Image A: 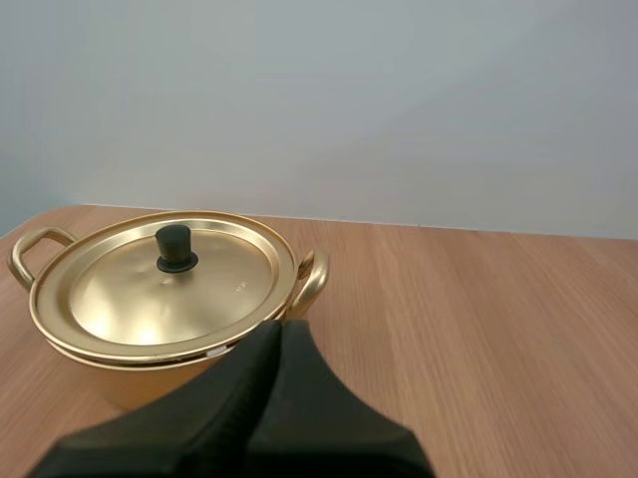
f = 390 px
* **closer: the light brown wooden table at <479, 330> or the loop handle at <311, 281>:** loop handle
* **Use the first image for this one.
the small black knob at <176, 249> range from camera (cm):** 23.6
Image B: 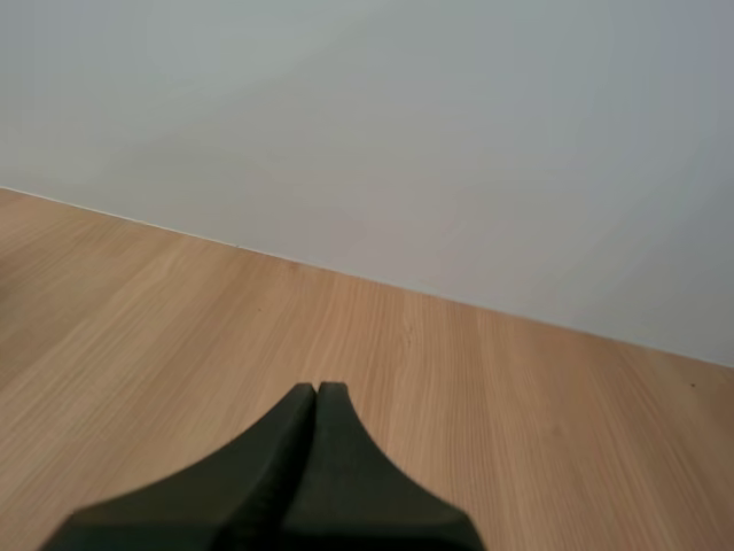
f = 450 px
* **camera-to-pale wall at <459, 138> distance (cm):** 42.4
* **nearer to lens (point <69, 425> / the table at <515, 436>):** point <69, 425>
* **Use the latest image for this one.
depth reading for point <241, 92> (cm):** 42.7
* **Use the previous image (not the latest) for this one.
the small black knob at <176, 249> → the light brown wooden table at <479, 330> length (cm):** 26.2
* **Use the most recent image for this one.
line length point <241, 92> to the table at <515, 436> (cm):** 39.9
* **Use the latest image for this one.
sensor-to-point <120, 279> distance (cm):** 42.2
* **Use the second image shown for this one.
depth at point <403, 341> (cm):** 43.4
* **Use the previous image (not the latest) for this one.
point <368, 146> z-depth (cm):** 45.5
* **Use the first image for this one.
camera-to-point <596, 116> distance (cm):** 43.1
